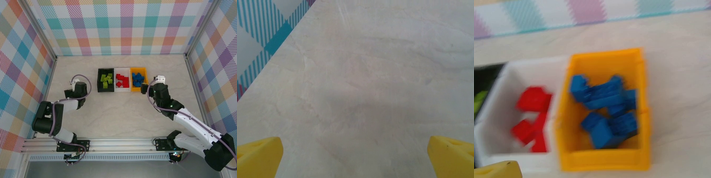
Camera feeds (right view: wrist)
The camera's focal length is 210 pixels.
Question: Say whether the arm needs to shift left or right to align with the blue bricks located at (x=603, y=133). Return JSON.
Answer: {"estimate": "left"}

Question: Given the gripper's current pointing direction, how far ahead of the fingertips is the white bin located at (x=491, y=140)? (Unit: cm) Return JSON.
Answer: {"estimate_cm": 17.2}

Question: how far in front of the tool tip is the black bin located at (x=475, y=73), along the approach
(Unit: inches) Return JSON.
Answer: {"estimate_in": 11.2}

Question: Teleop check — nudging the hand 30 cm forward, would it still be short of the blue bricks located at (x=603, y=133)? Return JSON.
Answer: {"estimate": false}

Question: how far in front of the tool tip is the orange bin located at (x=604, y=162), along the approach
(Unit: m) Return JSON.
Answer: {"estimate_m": 0.133}

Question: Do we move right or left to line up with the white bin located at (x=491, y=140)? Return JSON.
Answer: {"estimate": "left"}

